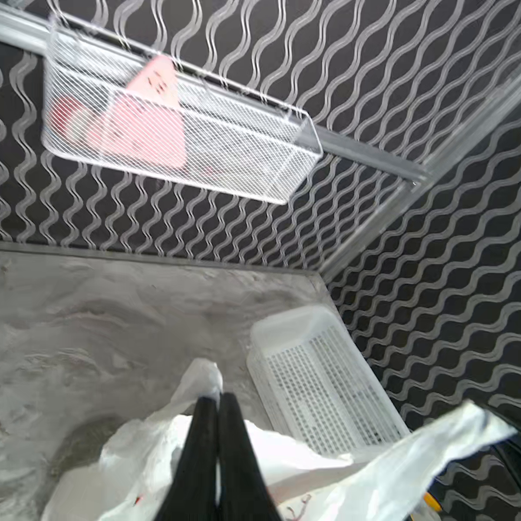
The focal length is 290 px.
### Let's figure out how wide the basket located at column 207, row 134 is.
17.8 cm

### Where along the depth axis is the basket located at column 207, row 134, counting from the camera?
38.8 cm

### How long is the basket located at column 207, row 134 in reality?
37.2 cm

